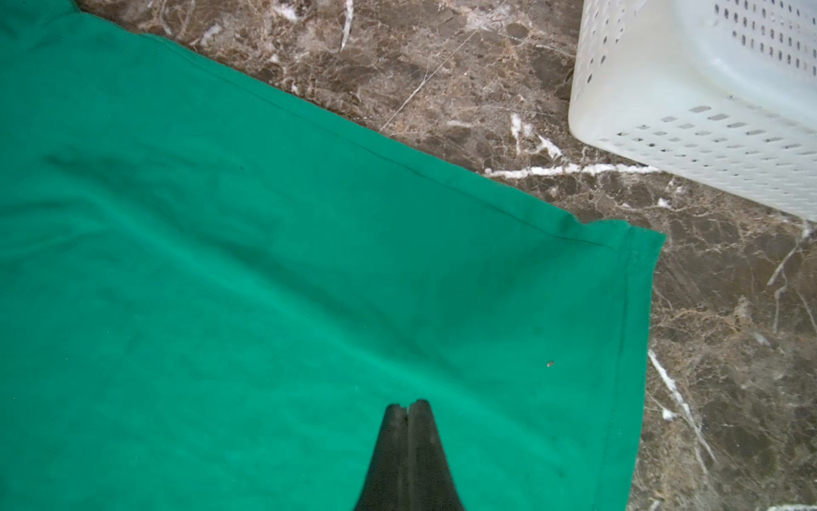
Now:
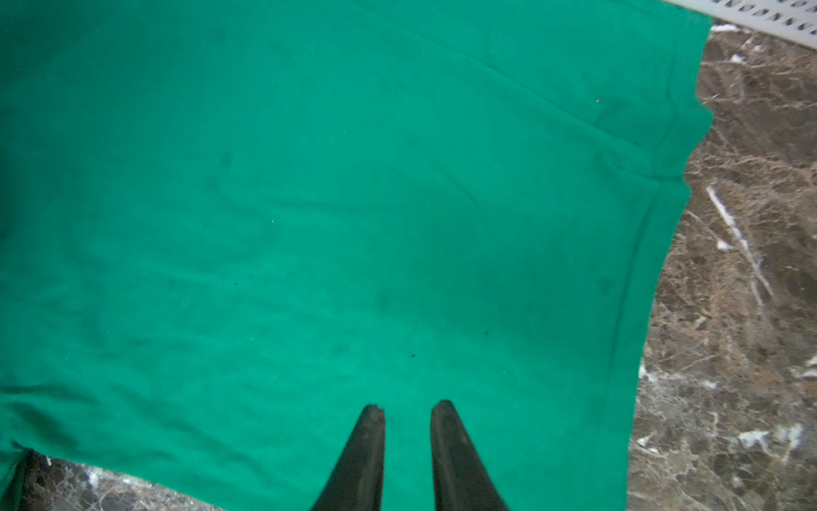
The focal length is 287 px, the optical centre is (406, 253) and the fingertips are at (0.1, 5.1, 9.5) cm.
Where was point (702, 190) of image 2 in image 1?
[646, 356]
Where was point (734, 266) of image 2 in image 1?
[679, 435]
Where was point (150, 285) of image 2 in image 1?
out of view
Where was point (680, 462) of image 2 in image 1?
out of view
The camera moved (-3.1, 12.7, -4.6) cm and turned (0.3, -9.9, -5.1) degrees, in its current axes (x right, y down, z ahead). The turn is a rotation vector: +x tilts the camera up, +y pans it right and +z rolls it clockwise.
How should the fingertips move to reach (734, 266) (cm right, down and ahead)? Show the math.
In image 1: (679, 435)
Lens distortion: small
Without the rotation = (679, 435) rotated by (-0.3, 9.9, 5.1) degrees = (772, 507)
Shift in y = 507 - 266 = 241 px
Pixels from centre = 507 - 253 = 254 px
Depth = (focal length * move down - pixels from centre * move ahead) / shift = (287 * 12.7 - 254 * (-4.6)) / 241 = (3644.9 - (-1168.4)) / 241 = 4813.3 / 241 = 20.0 cm
Right of the camera = (x - centre x) * depth / focal length = (734 - 406) * 20.0 / 287 = 22.9 cm
Down from the camera = (y - centre y) * depth / focal length = (266 - 253) * 20.0 / 287 = 0.9 cm
Offset = (right, down, depth) - fingertips = (22.9, 0.9, 20.0) - (0.1, 5.1, 9.5) = (22.8, -4.2, 10.5) cm
Between the fingers? no
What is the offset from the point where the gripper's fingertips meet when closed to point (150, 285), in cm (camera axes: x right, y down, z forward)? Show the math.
In image 1: out of view, so can't triangulate
Depth ≈ 20.0 cm
Right of the camera ≈ -18.0 cm
Down from the camera ≈ 2.1 cm
Offset = (right, down, depth) - fingertips = (-18.0, 2.1, 20.0) - (0.1, 5.1, 9.5) = (-18.1, -3.0, 10.5) cm
Between the fingers? no
